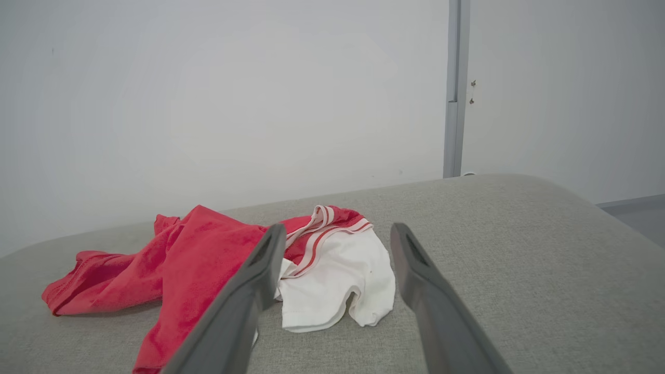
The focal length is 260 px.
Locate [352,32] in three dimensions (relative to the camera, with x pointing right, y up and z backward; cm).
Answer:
(4.3, 29.7, -49.4)

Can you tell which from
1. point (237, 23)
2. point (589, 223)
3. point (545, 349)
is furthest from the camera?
point (237, 23)

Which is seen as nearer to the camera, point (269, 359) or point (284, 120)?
point (269, 359)

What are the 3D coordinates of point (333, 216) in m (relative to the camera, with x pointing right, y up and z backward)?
(0.003, -0.034, -0.277)

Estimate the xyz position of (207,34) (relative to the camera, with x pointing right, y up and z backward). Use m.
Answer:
(-0.235, 0.291, -0.484)

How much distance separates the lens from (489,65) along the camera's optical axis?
22.34 inches

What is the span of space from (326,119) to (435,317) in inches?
20.89

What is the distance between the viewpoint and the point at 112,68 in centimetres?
50.0

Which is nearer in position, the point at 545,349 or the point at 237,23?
the point at 545,349

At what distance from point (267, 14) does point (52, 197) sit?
2.292 feet

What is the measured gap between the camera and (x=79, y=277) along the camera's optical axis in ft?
0.890

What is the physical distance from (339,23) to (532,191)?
44.5cm

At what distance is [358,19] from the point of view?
1.590ft

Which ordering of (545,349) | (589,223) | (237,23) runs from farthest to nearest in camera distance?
(237,23)
(589,223)
(545,349)

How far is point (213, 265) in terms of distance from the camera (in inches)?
9.60

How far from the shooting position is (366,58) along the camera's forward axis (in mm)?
515

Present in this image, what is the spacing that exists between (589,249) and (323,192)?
483mm

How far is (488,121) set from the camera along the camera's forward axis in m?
0.627

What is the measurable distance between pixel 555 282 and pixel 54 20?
2.868 ft

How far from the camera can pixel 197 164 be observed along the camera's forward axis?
597 mm

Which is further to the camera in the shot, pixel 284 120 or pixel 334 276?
pixel 284 120

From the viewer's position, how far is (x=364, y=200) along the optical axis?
41.5 cm

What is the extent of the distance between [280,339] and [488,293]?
7.51 inches
